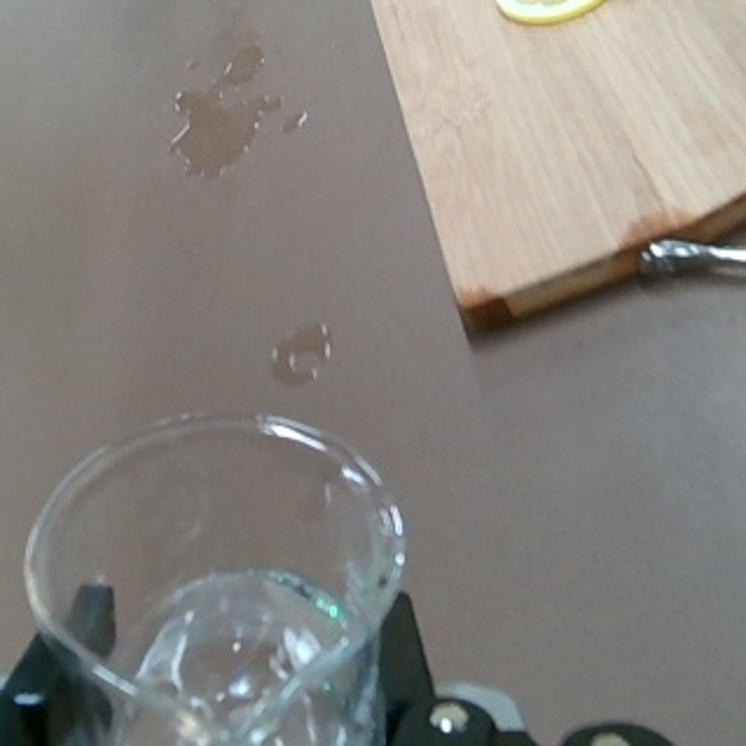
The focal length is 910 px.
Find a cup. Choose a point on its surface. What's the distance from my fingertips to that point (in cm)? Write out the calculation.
Where the fingertips would meet: pixel (240, 639), depth ≈ 16.4 cm
Cup: pixel (239, 539), depth ≈ 17.7 cm
Forward = object depth - fingertip depth = 17.7 - 16.4 = 1.3 cm
Right of the fingertips ≈ -0.1 cm
Down from the fingertips ≈ -1.5 cm
Distance = sqrt(forward^2 + right^2 + down^2) = sqrt(1.3^2 + (-0.1)^2 + (-1.5)^2) = 2.0 cm
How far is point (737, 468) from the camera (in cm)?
25.1
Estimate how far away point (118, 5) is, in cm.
59.4
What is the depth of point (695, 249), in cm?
28.6
